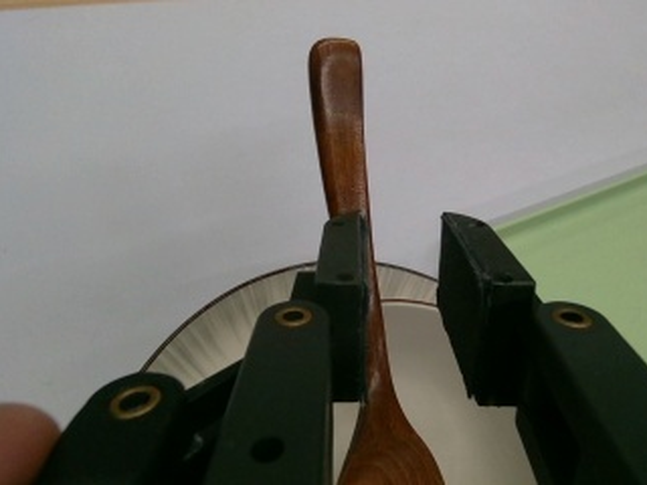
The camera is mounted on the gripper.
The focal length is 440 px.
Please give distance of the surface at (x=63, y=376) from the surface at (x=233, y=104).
16.8 cm

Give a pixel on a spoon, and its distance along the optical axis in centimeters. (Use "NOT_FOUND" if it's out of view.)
(x=340, y=132), 11.3 cm

